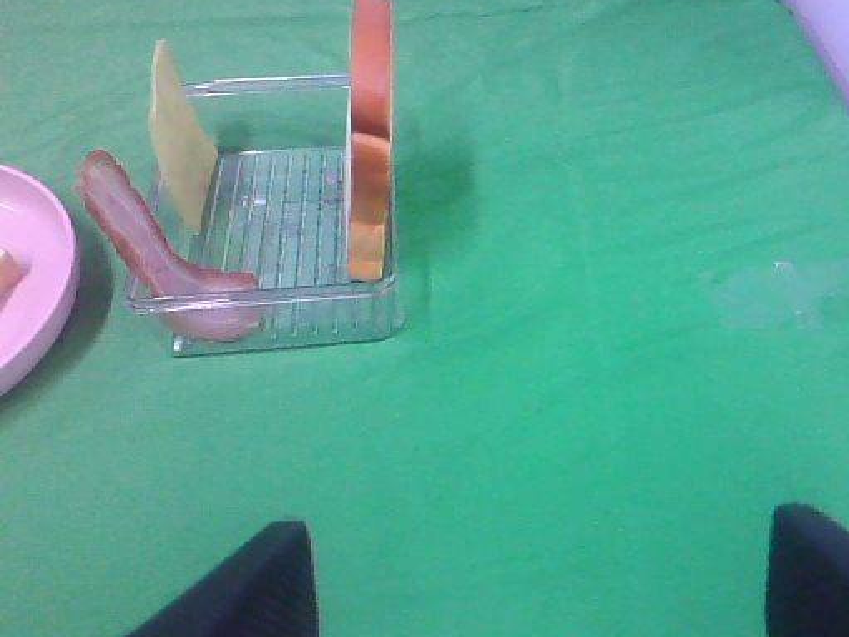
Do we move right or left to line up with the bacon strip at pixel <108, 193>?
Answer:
Left, judging by the image.
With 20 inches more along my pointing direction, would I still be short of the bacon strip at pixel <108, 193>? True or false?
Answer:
False
